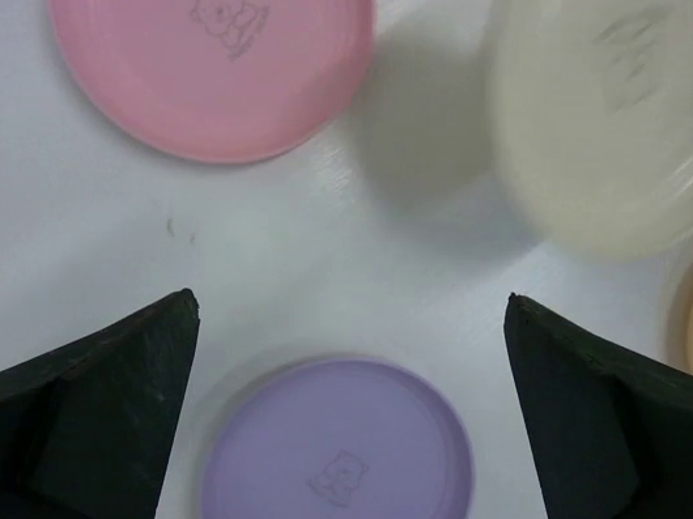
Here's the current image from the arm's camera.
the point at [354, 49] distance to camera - 35cm
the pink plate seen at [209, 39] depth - 34cm
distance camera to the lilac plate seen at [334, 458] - 39cm
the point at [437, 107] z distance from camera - 37cm
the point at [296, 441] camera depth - 38cm
